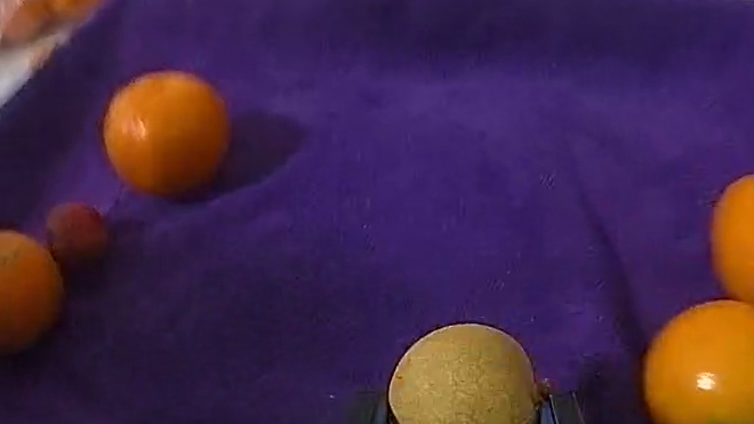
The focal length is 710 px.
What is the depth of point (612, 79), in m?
0.232
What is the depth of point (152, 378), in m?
0.179
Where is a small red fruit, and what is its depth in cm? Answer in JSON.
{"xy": [75, 234], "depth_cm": 20.1}
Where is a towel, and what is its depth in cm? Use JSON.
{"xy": [471, 143], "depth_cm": 22.5}
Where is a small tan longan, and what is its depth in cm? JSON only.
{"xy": [462, 397], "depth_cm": 11.3}
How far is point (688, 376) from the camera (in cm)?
13.5
